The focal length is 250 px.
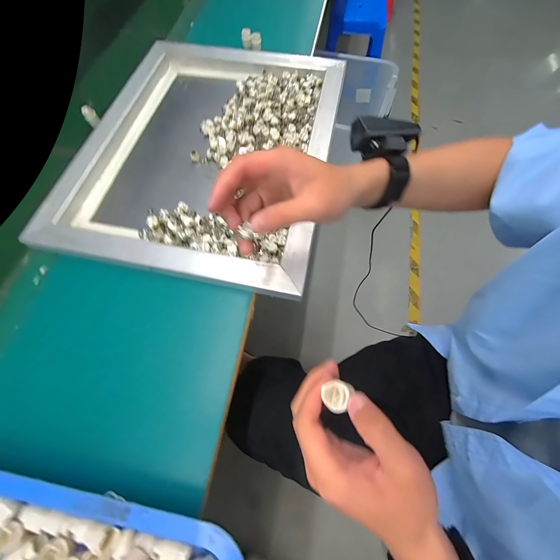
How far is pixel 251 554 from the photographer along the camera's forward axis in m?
0.75

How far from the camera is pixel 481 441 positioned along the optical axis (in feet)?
0.85

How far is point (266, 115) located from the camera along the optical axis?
0.44m

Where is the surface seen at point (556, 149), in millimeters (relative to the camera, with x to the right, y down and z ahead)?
(275, -130, 251)

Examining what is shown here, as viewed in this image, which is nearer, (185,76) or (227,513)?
(185,76)

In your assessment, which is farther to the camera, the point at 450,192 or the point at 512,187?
the point at 450,192

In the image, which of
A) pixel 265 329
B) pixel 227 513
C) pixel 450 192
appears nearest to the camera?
pixel 450 192

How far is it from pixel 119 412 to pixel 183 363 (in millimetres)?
104

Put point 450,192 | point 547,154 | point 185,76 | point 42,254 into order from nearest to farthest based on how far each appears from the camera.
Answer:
point 547,154
point 450,192
point 42,254
point 185,76

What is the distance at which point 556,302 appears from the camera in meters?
0.22

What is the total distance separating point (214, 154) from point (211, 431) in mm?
442

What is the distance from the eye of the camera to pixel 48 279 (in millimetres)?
371

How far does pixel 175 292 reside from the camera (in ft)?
1.44

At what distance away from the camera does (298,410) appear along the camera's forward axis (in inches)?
7.95

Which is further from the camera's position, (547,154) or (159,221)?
(159,221)

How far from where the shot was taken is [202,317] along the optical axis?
445mm

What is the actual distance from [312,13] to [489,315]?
166.8 centimetres

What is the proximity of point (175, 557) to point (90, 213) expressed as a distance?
454mm

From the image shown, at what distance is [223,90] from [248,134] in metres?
0.19

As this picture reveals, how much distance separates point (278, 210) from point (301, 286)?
5.32 inches

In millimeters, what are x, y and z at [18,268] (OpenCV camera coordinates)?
(-396, -18, 381)

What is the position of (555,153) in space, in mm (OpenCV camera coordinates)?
(270, -124, 246)

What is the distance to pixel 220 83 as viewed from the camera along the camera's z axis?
54.1 centimetres
